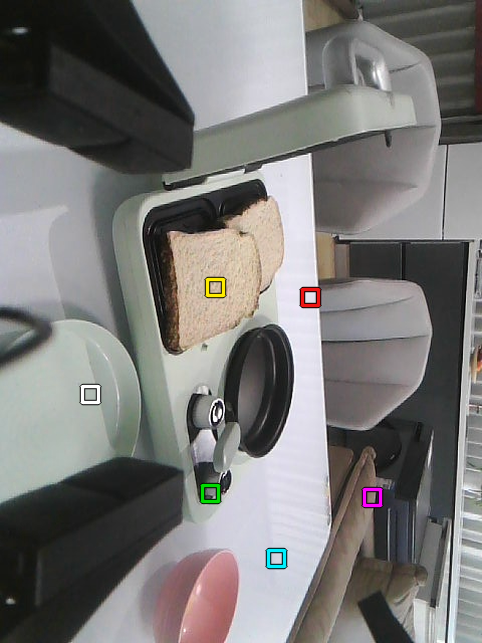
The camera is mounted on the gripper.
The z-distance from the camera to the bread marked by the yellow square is 18.9 inches.
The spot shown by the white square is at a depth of 17.3 inches.
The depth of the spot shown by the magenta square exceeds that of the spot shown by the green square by 55.7 inches.
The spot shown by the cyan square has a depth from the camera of 35.1 inches.
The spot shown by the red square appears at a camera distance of 37.7 inches.
